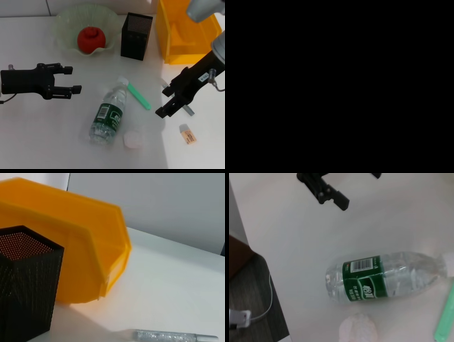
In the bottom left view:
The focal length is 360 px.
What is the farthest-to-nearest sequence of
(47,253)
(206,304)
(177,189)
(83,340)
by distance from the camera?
(177,189) → (206,304) → (83,340) → (47,253)

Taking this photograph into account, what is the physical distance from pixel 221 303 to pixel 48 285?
33.1 cm

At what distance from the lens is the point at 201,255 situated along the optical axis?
798 mm

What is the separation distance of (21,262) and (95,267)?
0.397 feet

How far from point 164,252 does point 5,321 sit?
46.9cm

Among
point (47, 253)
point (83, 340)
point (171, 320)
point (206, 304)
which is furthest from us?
point (206, 304)

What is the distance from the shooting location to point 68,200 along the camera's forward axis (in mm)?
556

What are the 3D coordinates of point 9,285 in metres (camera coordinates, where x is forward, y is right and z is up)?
(0.338, -0.099, -0.027)

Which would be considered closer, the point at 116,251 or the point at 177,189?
the point at 116,251

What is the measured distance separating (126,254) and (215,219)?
36.8cm

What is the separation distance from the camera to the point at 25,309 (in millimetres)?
371

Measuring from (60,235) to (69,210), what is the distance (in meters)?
0.136

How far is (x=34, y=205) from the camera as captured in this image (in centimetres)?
57.5

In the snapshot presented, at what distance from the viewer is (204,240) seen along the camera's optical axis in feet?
2.799

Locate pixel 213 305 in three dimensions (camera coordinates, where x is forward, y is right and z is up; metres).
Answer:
(0.591, 0.160, -0.075)

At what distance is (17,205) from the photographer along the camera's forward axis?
439 millimetres

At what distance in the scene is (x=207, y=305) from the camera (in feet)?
1.916

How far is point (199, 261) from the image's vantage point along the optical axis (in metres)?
0.765

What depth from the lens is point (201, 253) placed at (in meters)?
0.812

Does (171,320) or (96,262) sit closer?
(96,262)

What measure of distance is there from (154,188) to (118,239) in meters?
0.334

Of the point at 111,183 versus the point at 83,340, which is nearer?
the point at 83,340

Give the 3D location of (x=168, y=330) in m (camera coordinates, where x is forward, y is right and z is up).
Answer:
(0.491, 0.075, -0.097)
